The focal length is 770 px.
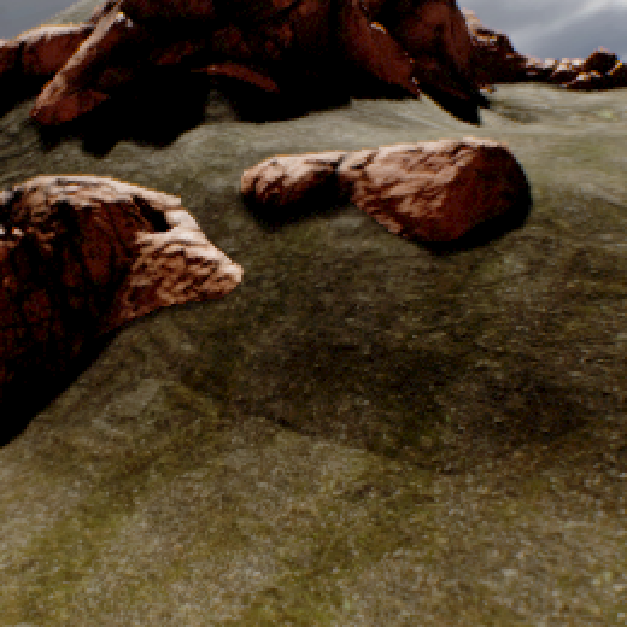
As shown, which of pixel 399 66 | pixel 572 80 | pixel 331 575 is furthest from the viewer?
pixel 572 80

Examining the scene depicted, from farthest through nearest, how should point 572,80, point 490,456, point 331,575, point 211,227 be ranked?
point 572,80 → point 211,227 → point 490,456 → point 331,575

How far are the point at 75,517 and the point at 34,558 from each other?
2.76 ft

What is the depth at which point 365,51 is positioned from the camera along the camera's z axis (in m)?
23.9

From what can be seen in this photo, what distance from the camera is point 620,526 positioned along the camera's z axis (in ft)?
29.0

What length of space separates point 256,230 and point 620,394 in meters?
6.93

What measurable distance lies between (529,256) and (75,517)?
25.5ft

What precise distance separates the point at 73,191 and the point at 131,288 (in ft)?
8.34

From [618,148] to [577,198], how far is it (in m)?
4.03

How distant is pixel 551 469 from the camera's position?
960 centimetres

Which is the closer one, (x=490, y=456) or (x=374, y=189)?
(x=490, y=456)

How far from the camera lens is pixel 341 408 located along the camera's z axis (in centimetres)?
1097

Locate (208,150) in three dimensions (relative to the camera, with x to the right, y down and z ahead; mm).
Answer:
(-2453, -3672, 17323)

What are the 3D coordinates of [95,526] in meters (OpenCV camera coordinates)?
(-2.88, 2.79, 9.69)

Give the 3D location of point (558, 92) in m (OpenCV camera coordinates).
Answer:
(9.27, -8.66, 32.69)

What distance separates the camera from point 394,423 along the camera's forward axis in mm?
10580

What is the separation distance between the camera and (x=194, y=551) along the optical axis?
9158 mm

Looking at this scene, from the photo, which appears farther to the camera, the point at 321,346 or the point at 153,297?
the point at 153,297

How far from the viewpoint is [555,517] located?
9054mm

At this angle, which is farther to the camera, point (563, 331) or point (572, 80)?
point (572, 80)

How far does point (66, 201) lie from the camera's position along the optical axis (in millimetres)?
14470

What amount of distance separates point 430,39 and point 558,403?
80.5 ft

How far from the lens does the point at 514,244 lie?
12.8 metres
